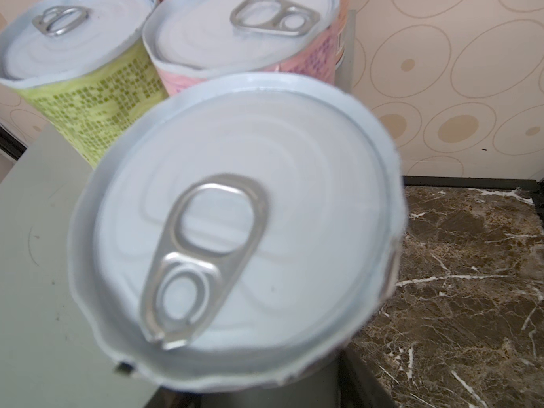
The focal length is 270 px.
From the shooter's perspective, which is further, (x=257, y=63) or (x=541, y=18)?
(x=541, y=18)

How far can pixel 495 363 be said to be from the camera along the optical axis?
1.206ft

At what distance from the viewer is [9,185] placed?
6.43 inches

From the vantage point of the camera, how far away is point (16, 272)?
0.131 meters

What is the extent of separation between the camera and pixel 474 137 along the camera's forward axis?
475 mm

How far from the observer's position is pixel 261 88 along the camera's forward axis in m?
0.077

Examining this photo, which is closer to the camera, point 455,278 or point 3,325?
point 3,325

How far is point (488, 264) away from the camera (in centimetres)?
43.7

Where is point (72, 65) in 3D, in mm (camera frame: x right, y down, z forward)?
(-77, -50, 104)

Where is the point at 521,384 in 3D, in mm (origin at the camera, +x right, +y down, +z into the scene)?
(337, 228, 353)

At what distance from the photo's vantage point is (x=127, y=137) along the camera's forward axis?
0.242ft

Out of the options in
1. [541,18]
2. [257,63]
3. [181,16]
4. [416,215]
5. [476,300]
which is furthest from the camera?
[416,215]

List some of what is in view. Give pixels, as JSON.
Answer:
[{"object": "held can", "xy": [240, 233]}]

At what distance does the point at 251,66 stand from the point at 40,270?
13.7 centimetres

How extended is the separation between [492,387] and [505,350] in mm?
54

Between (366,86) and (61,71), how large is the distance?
424 millimetres

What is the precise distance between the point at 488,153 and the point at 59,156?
629mm

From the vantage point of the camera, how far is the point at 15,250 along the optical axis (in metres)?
0.138
